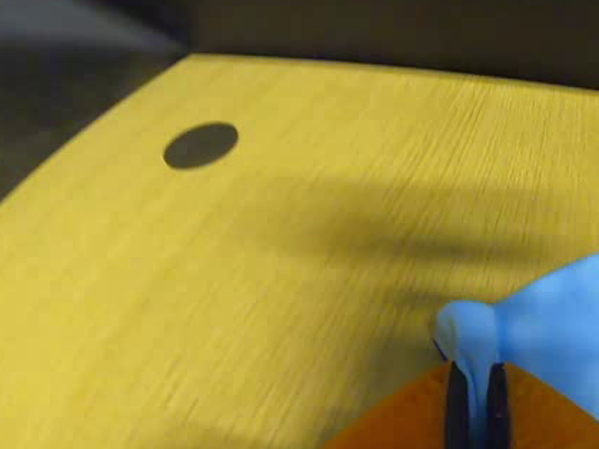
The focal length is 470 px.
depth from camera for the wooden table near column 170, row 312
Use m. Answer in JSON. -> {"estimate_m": 0.212}
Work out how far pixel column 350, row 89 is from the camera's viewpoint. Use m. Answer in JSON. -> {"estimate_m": 0.299}
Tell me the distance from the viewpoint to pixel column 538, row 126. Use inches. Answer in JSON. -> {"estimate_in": 9.5}
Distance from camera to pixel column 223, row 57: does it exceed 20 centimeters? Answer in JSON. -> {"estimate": true}
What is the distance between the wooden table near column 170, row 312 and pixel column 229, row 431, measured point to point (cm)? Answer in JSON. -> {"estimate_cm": 6.9}
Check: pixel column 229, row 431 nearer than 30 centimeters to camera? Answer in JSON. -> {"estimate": true}
